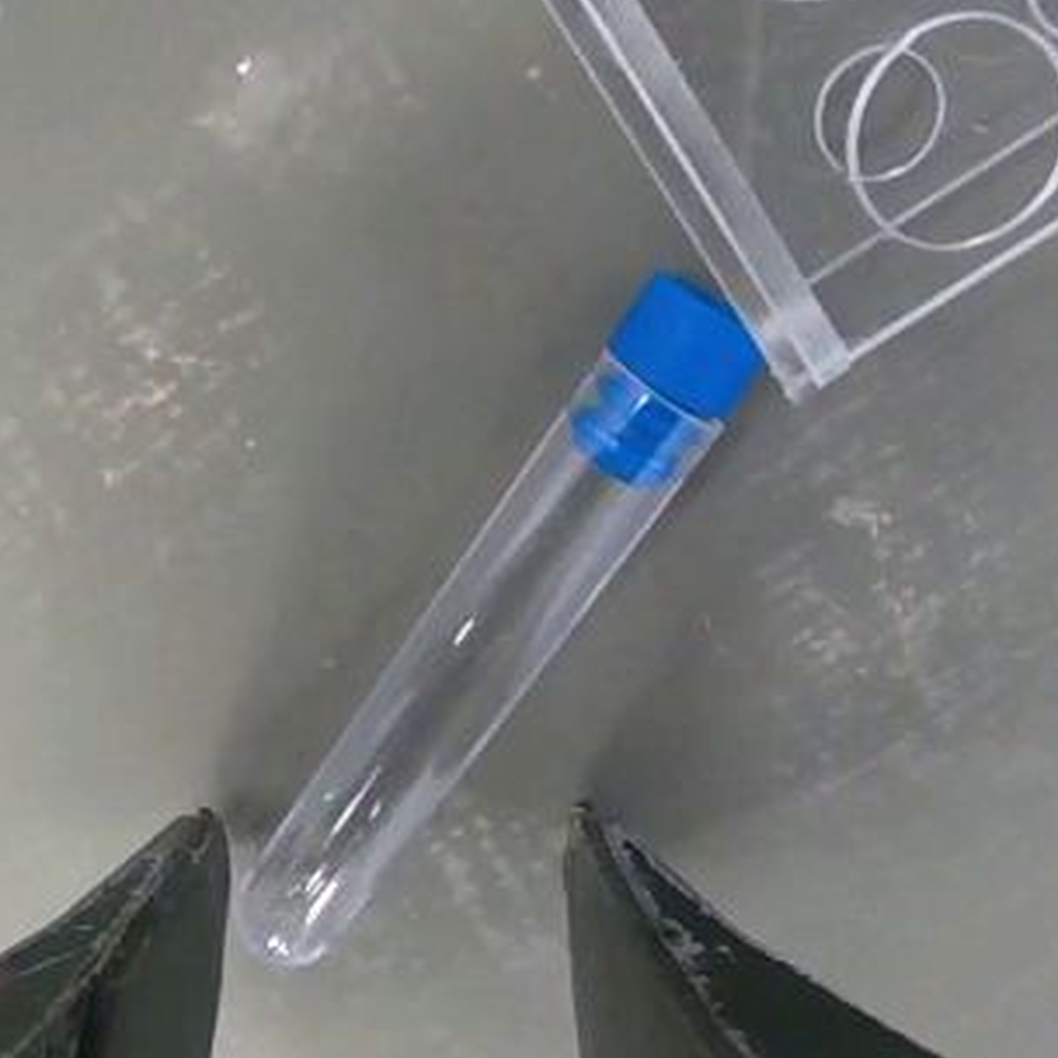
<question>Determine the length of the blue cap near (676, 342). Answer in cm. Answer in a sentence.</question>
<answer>The estimated length of the blue cap near (676, 342) is 1.3 cm.</answer>
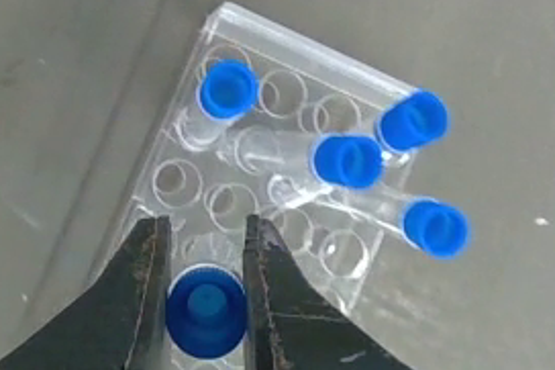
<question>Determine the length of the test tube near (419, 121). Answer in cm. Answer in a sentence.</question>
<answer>The estimated length of the test tube near (419, 121) is 1.8 cm.</answer>
